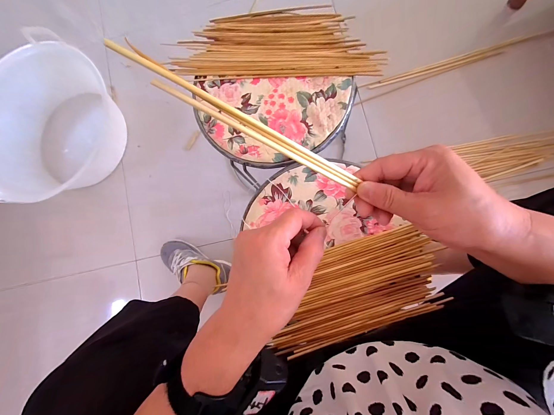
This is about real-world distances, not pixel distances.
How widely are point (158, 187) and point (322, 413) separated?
0.76 meters

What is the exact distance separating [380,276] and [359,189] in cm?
22.0

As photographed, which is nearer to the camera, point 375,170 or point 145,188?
point 375,170

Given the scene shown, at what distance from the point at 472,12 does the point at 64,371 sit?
46.82 inches

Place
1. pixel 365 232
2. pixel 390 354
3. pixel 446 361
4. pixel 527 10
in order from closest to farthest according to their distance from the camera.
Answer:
1. pixel 446 361
2. pixel 390 354
3. pixel 365 232
4. pixel 527 10

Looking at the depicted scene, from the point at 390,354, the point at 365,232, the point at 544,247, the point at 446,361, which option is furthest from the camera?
the point at 365,232

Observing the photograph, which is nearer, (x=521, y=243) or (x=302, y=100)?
(x=521, y=243)

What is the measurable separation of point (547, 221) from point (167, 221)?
2.670 ft

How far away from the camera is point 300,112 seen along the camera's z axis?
40.1 cm

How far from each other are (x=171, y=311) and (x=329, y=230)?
297mm

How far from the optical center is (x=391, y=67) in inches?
29.53

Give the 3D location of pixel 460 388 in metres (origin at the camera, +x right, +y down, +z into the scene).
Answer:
(0.176, 0.174, 0.224)

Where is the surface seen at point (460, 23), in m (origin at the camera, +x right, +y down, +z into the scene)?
(0.538, -0.540, 0.684)

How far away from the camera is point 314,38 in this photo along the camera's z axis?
16.01 inches

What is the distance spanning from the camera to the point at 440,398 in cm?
21.4

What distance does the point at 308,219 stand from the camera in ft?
0.68

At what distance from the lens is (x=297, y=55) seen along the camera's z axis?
16.06 inches

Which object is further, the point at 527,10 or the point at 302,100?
the point at 527,10

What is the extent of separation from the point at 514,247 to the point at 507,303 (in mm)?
68

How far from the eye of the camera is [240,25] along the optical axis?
42.4cm

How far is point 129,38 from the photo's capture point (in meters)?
0.80

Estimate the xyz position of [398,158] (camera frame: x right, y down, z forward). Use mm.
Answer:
(101, -41, 193)

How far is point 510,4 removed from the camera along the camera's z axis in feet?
2.19
